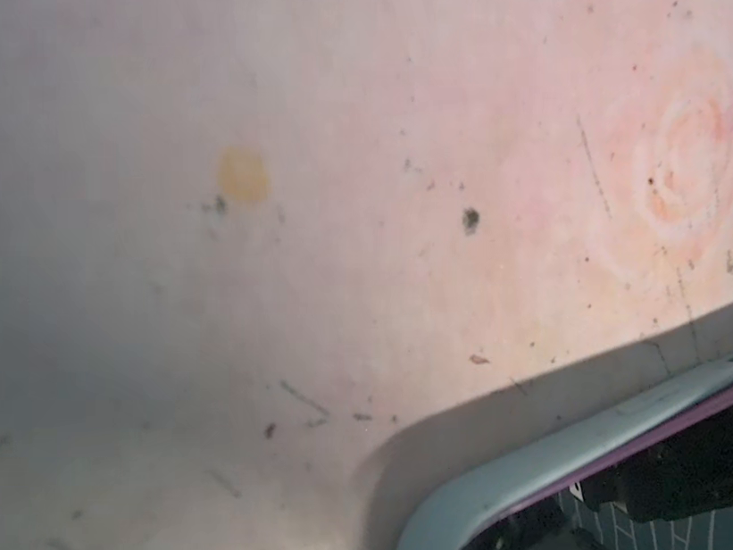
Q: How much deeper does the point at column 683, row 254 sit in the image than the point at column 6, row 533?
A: Approximately 4.7 cm
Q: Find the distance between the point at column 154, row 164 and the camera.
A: Approximately 7.1 cm
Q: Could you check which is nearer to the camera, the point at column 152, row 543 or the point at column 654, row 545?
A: The point at column 152, row 543
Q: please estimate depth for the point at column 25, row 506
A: Approximately 6.8 cm
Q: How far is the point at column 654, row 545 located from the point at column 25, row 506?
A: Approximately 11.0 cm
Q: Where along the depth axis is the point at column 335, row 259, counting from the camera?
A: Approximately 8.0 cm
